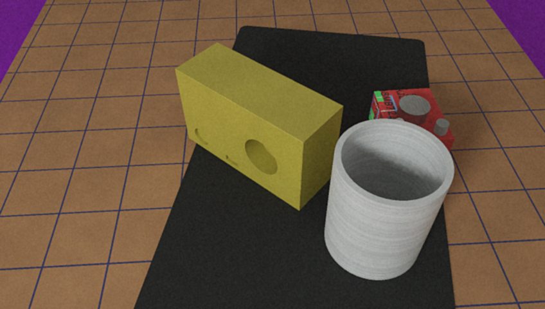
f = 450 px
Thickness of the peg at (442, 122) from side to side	1.3 centimeters
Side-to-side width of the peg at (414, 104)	3.2 centimeters
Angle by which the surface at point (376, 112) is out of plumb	0°
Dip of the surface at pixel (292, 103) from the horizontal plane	0°
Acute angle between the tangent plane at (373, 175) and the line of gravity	1°
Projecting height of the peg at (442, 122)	1.2 centimeters
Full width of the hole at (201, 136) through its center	2.1 centimeters
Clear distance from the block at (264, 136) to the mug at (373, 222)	2.6 centimeters
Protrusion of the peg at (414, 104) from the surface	1.5 centimeters
